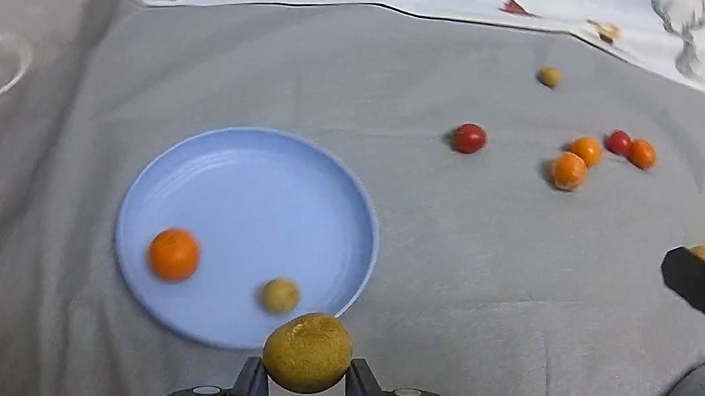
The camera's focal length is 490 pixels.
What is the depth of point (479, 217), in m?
0.429
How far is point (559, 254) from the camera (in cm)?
41.8
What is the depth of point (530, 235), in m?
0.425
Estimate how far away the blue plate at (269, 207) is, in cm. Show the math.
Physical span ~ 19.7 cm
Edge pixels: (128, 284), (361, 185)
Span in the image = sqrt((361 - 128)**2 + (284 - 185)**2) = 253 px
Depth = focal length * physical span / span in the image = 490 * 19.7 / 253 = 38.2 cm
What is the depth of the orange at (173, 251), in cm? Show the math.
Physical span ~ 3.8 cm
Edge pixels: (173, 229), (173, 281)
Span in the image = 281 - 229 = 52 px
Depth = focal length * physical span / span in the image = 490 * 3.8 / 52 = 35.8 cm
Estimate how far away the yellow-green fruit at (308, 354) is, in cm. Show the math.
Physical span ~ 2.3 cm
Edge pixels: (291, 320), (326, 389)
Span in the image = sqrt((326 - 291)**2 + (389 - 320)**2) = 77 px
Depth = focal length * physical span / span in the image = 490 * 2.3 / 77 = 14.6 cm
